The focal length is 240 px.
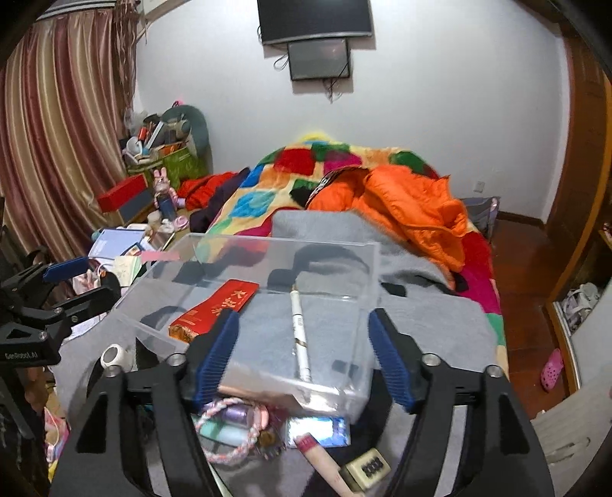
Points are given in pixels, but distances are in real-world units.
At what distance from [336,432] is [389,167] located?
2.003 feet

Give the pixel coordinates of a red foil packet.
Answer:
(217, 307)

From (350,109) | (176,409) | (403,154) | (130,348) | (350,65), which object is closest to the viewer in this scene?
(176,409)

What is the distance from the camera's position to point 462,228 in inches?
16.39

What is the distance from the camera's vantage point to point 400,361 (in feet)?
0.230

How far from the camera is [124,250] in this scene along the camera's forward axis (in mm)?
742

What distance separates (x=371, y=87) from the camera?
4.054 feet

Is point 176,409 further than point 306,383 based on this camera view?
No

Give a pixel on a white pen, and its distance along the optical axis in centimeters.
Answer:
[299, 332], 23.1 centimeters

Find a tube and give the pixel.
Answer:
(321, 459)

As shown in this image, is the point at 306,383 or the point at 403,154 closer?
the point at 306,383

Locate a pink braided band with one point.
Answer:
(233,427)

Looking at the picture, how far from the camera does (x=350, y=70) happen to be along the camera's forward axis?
1157 millimetres

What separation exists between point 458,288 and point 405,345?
0.485 metres

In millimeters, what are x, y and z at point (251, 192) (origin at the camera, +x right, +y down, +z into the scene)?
(-164, -202, 754)

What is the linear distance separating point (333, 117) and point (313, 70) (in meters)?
0.374

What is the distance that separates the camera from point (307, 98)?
4.564 ft

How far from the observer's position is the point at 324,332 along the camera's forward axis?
0.798 feet

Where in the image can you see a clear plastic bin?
(367, 283)

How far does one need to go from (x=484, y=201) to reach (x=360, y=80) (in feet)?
3.876

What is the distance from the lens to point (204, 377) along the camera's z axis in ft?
0.211

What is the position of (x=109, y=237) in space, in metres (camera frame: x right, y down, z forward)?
(-0.819, -0.068, 0.764)
